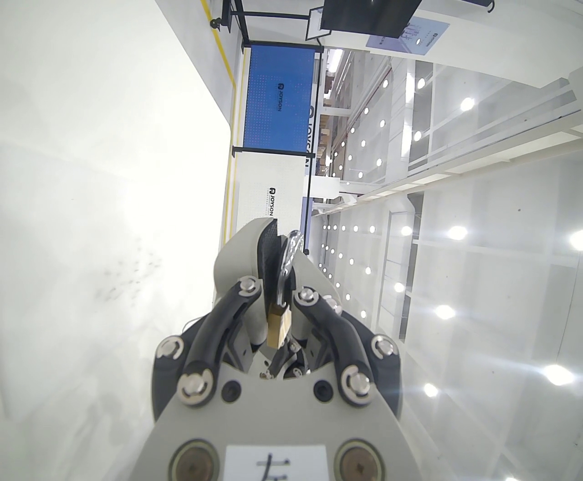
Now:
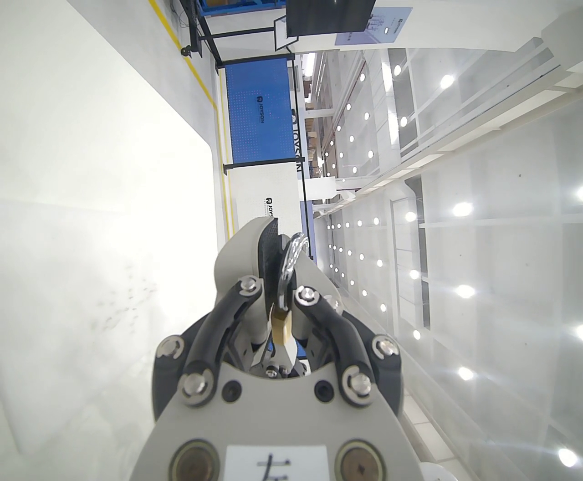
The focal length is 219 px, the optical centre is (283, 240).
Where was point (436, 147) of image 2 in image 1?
[444, 167]
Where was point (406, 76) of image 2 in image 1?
[429, 91]
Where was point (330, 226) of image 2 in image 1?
[327, 226]
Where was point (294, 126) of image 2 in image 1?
[310, 120]
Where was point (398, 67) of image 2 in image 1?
[422, 80]
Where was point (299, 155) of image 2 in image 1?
[310, 150]
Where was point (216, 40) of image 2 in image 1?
[247, 17]
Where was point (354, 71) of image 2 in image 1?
[378, 75]
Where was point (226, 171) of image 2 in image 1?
[234, 153]
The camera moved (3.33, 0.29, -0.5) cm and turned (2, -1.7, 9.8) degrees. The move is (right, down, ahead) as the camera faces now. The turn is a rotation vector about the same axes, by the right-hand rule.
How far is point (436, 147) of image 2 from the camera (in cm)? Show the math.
Same point in image 1: (444, 167)
Lens distortion: small
Corrected for the turn = (444, 167) rotated by (-2, 1.7, -9.8) degrees = (438, 147)
Parallax in x = 438 - 436 = 2 px, too small to triangulate
Estimated depth: about 539.0 cm
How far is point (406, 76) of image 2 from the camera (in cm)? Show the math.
Same point in image 1: (429, 91)
Lens distortion: too large to triangulate
Estimated depth: about 598.8 cm
